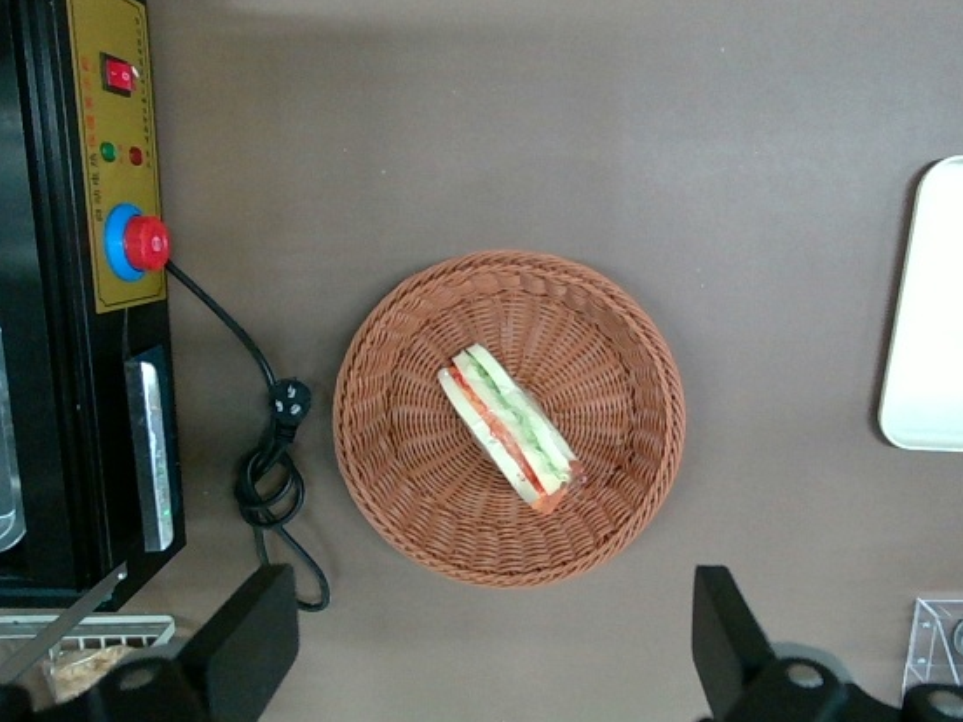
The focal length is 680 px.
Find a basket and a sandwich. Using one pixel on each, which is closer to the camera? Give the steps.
Basket: pixel (567, 332), depth: about 59.0 cm
Sandwich: pixel (505, 419), depth: about 52.9 cm
Comparison: 52.9 < 59.0
Closer to the camera: sandwich
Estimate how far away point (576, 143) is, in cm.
57.2
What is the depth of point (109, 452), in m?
0.508
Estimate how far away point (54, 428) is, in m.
0.475
